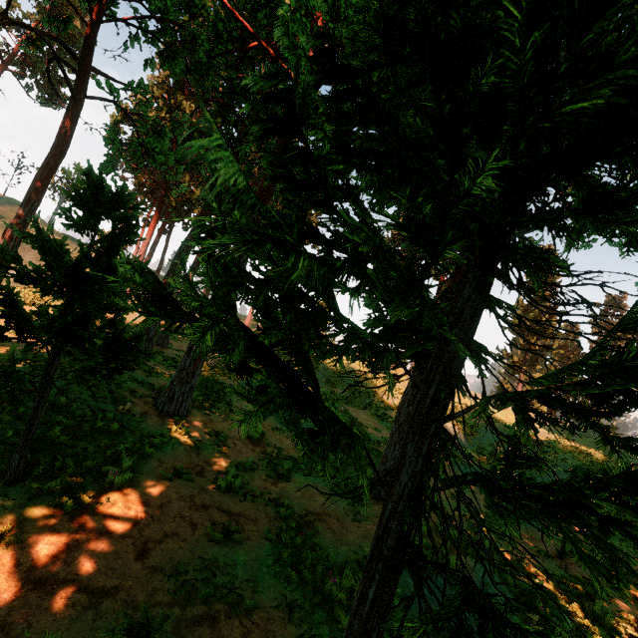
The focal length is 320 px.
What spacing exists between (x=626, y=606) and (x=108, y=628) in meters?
14.9

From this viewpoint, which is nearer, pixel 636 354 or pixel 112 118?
pixel 636 354

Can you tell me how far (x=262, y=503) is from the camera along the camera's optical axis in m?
8.23

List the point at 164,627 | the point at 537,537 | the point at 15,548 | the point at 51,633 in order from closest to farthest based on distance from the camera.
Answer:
1. the point at 51,633
2. the point at 164,627
3. the point at 15,548
4. the point at 537,537

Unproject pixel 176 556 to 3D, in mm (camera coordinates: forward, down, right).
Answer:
(5895, 4393, -2625)

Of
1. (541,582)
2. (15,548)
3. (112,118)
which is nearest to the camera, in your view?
(15,548)

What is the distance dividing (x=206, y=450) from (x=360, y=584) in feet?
26.6

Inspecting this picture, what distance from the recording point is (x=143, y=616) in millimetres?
4703

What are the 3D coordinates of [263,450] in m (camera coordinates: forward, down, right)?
(11.59, 4.76, -2.01)

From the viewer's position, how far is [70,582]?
486 cm

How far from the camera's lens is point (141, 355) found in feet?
23.1

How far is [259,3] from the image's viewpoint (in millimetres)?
13250

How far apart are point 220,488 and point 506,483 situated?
6859 mm

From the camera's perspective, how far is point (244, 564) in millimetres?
6250

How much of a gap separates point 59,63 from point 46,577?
13599mm

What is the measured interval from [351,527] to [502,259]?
7657 millimetres

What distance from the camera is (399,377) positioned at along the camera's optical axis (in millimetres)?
3445

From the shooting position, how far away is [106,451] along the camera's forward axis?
7.78 meters

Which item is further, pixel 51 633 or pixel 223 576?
pixel 223 576

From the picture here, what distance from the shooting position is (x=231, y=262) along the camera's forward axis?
269cm

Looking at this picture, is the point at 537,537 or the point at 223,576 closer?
the point at 223,576

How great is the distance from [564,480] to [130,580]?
6532mm

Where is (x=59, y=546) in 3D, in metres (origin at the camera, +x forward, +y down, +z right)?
(5.38, 3.84, -4.38)
